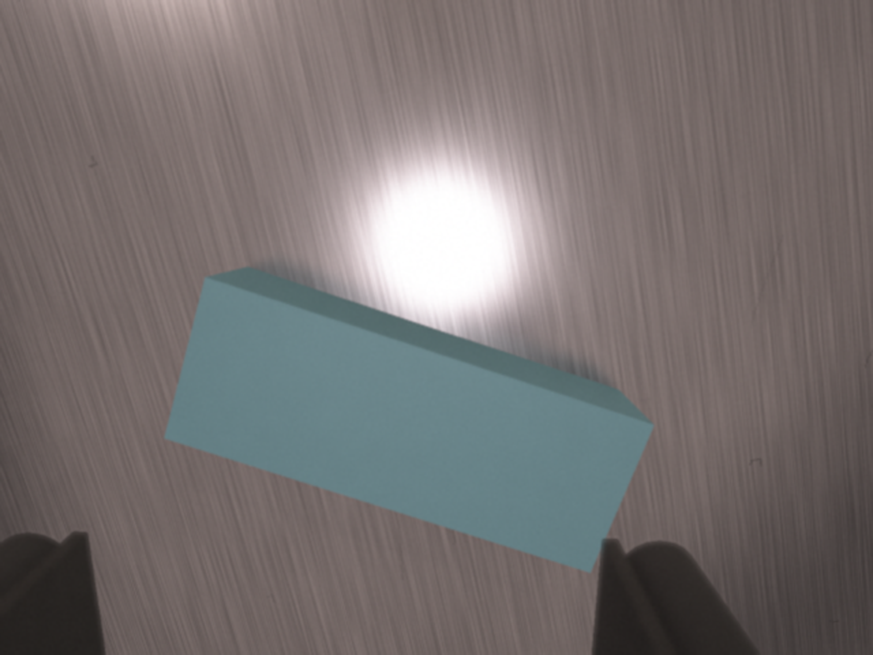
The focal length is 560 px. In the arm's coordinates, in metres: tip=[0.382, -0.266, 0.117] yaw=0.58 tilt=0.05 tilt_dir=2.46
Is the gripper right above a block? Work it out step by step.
Block: pixel (405, 416)
Spot straight below the gripper: (389, 445)
Error right in the picture: about 0.003 m
Error up in the picture: about 0.006 m
Picture right, in the arm's axes = (cos(yaw), sin(yaw)) = (cos(0.58), sin(0.58)) = (0.836, 0.548)
Picture up, in the arm's axes = (-sin(yaw), cos(yaw)) = (-0.548, 0.836)
Move = error right * picture right + error up * picture up = 0.003 * (0.836, 0.548) + 0.006 * (-0.548, 0.836) = (-0.001, 0.007) m
Goal = tip + move = (0.382, -0.266) + (-0.001, 0.007) = (0.381, -0.259) m
Distance to move = sqrt((-0.001)^2 + 0.007^2) = 0.007 m
Lined up (within 0.02 m)? 0.007 < 0.02, so yes
